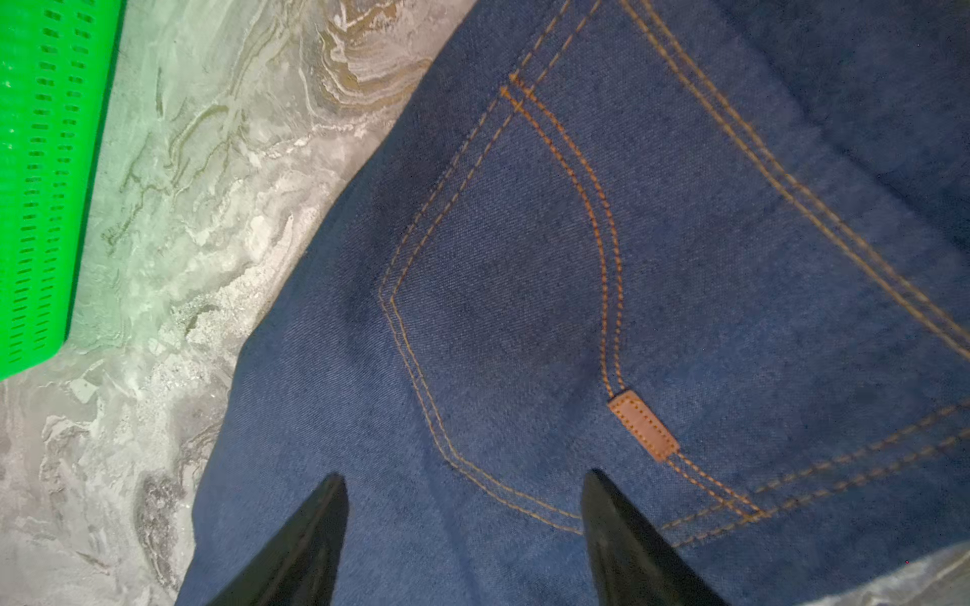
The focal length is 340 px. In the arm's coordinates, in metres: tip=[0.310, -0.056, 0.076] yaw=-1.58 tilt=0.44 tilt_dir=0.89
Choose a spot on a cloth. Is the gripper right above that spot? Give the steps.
Cloth: at (621, 213)
Going straight down, the gripper lands at: (499, 405)
Gap right in the image ~ 0.039 m
Gap up in the image ~ 0.071 m
Image right, in the arm's axes = (cos(yaw), sin(yaw)) = (cos(-1.58), sin(-1.58)) = (-0.009, -1.000)
Image up, in the arm's axes = (-sin(yaw), cos(yaw)) = (1.000, -0.009)
Move = gap right * image right + gap up * image up = 0.039 * (-0.009, -1.000) + 0.071 * (1.000, -0.009) = (0.071, -0.040) m
Goal = tip + move = (0.310, -0.056) + (0.071, -0.040) = (0.381, -0.096) m
Length of the move = sqrt(0.071**2 + (-0.040)**2) = 0.081 m
Lined up (within 0.02 m)? 0.081 >= 0.02, so no
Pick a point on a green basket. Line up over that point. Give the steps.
Green basket: at (58, 45)
Going straight down, the gripper lands at: (499, 405)
Gap right in the image ~ -0.208 m
Gap up in the image ~ 0.146 m
Image right, in the arm's axes = (cos(yaw), sin(yaw)) = (cos(-1.58), sin(-1.58)) = (-0.009, -1.000)
Image up, in the arm's axes = (-sin(yaw), cos(yaw)) = (1.000, -0.009)
Move = gap right * image right + gap up * image up = -0.208 * (-0.009, -1.000) + 0.146 * (1.000, -0.009) = (0.148, 0.207) m
Goal = tip + move = (0.310, -0.056) + (0.148, 0.207) = (0.458, 0.151) m
Length of the move = sqrt(0.148**2 + 0.207**2) = 0.254 m
Lined up to begin with (within 0.02 m)? 0.254 >= 0.02, so no
